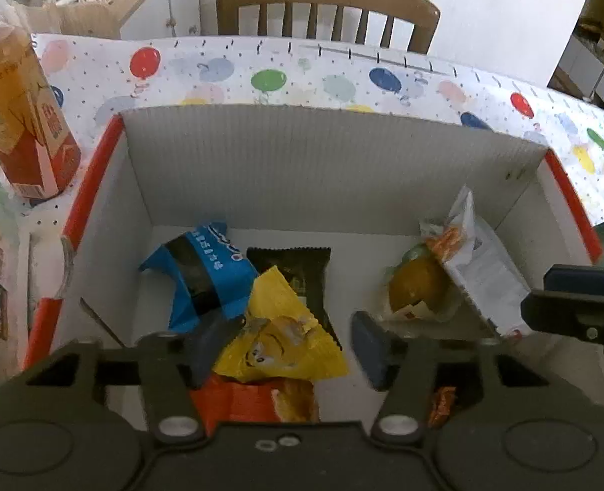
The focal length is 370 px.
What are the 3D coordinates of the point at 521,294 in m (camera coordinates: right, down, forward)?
(0.141, 0.032, 0.210)

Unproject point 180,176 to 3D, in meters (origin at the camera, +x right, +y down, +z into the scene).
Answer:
(-0.076, -0.042, 0.222)

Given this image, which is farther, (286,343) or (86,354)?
(286,343)

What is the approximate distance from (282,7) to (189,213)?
0.61 metres

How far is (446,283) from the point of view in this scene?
0.746 ft

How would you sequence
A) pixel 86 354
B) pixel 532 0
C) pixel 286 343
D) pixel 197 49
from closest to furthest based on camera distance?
1. pixel 86 354
2. pixel 286 343
3. pixel 197 49
4. pixel 532 0

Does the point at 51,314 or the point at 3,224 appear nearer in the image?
the point at 51,314

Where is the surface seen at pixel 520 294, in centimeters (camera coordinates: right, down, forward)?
(14.0, 3.2, 21.0)

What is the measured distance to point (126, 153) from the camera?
0.20 metres

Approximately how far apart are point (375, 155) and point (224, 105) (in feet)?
0.30

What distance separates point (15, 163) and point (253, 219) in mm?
198

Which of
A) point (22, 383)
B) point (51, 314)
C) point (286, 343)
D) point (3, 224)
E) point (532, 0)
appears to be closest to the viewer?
point (22, 383)

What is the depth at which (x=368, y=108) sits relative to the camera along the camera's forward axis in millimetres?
370

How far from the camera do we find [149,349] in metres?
0.09

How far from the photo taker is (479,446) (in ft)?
0.17

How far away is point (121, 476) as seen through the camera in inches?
1.70

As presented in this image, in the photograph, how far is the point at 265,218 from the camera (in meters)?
0.26

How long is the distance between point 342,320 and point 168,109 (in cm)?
16.4

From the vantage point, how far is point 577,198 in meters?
0.18

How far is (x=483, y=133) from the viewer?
0.654 feet

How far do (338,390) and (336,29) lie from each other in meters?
0.72

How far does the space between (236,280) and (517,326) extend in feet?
0.54

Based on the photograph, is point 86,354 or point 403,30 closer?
point 86,354
